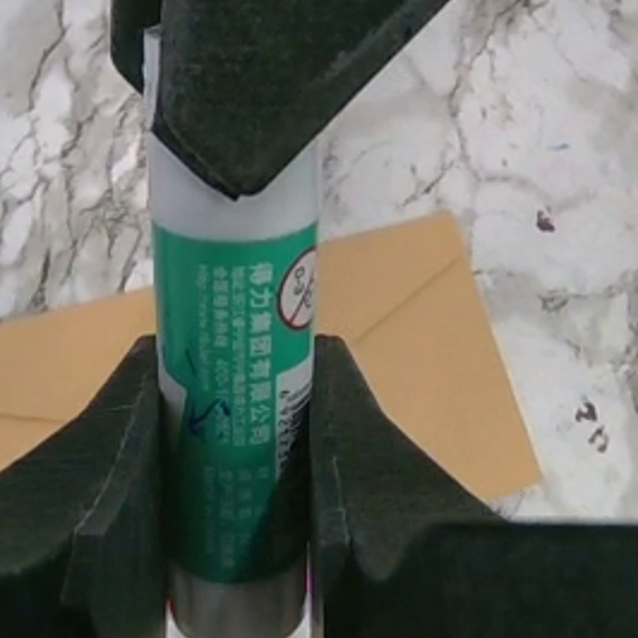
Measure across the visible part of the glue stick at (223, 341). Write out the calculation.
Actual size ≈ 1.9 cm
Edges: (158, 344), (312, 337)
Apparent size = √((312 - 158)² + (344 - 337)²) = 154 px
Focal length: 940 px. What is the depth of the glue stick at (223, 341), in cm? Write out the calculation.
Distance from the camera = focal length · actual size / apparent size = 940 · 1.9 / 154 = 11.6 cm
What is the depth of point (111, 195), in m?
0.348
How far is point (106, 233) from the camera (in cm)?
34.4
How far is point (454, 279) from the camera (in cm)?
37.3
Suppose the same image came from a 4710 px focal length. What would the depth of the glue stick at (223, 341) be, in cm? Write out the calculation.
Distance from the camera = focal length · actual size / apparent size = 4710 · 1.9 / 154 = 58.1 cm
